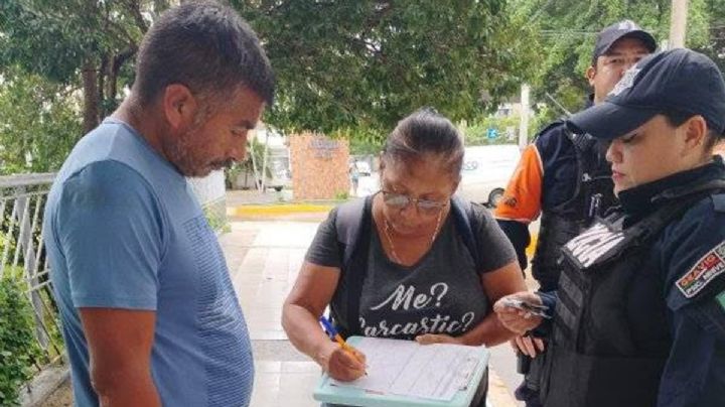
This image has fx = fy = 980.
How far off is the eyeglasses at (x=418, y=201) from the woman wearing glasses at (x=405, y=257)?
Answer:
12 centimetres
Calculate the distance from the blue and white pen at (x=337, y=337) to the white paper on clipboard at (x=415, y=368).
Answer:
20 centimetres
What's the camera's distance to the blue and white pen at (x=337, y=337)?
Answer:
201 centimetres
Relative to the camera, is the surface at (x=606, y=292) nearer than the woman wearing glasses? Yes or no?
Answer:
Yes
